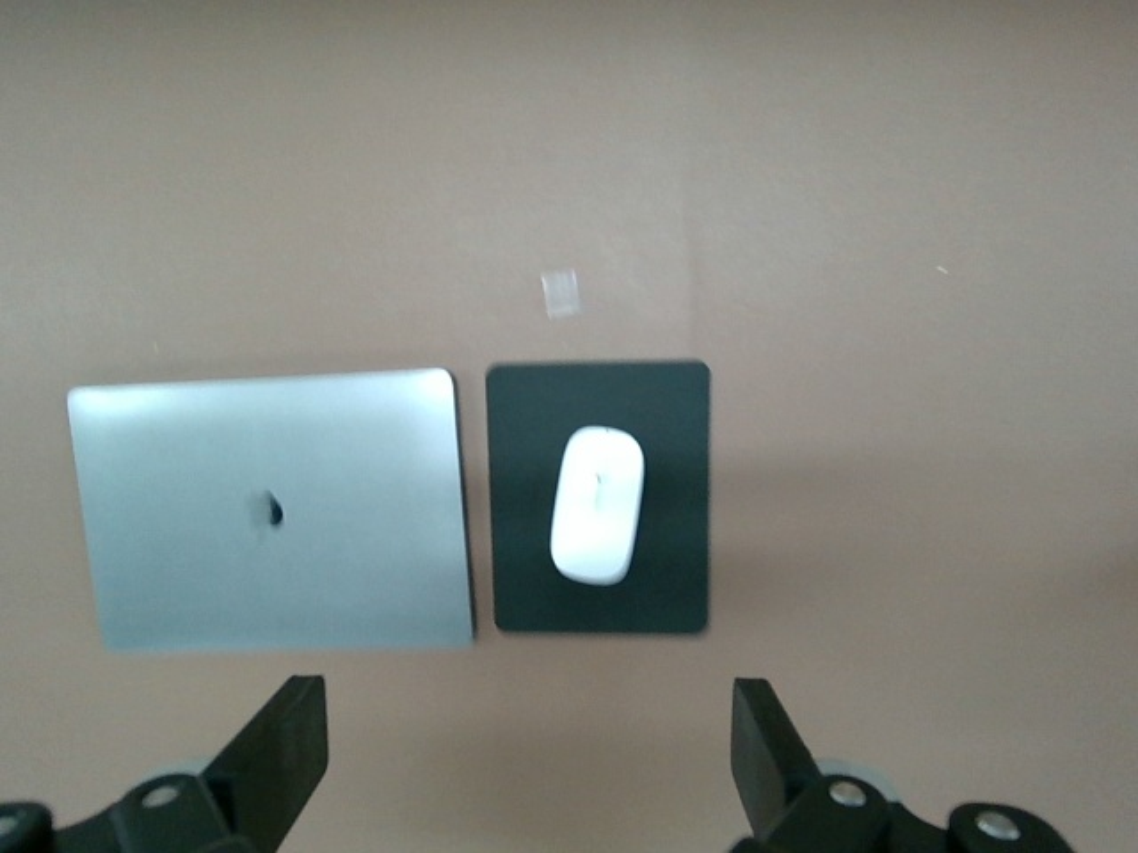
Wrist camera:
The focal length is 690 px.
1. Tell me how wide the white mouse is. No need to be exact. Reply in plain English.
It's about 6 cm across.
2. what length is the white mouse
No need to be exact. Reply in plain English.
That's around 11 cm.
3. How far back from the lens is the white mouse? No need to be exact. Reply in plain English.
50 cm from the camera.
